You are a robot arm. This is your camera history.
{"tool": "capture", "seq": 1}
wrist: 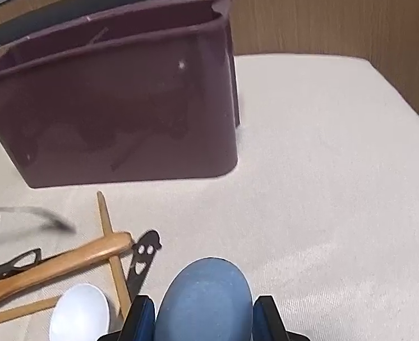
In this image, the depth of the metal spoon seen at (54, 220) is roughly 8.9in.
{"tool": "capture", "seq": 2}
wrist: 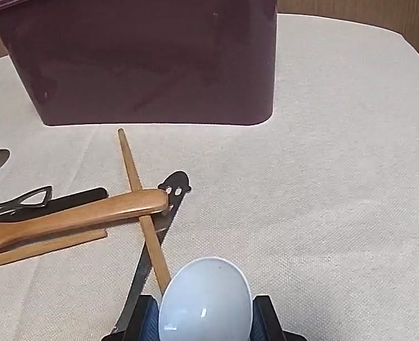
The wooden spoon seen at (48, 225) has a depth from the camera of 6.4in.
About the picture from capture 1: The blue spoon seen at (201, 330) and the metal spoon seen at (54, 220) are 6.4in apart.
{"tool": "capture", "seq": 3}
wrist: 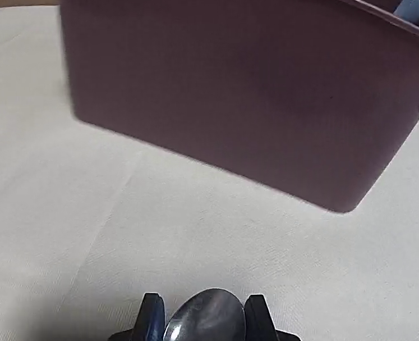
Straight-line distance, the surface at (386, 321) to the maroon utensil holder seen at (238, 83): 4.9in.
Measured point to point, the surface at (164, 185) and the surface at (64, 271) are 2.5in apart.
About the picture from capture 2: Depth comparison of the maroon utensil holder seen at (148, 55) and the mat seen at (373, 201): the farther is the maroon utensil holder.
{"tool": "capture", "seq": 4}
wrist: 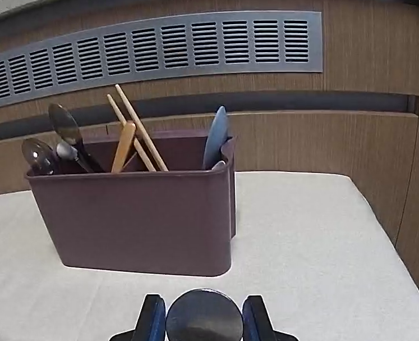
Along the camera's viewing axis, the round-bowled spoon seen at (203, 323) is 4.6in out.
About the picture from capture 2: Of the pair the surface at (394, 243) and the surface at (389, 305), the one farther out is the surface at (394, 243).
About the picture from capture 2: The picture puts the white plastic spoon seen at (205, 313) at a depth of 4.4in.
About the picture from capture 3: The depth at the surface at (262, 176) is 6.9in.
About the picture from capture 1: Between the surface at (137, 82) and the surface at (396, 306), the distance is 7.1in.
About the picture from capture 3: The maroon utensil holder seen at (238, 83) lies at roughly 5.7in from the camera.
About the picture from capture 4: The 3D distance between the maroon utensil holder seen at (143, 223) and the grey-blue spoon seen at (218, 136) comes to 3.8in.
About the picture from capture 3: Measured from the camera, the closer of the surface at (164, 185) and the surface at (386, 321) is the surface at (386, 321).
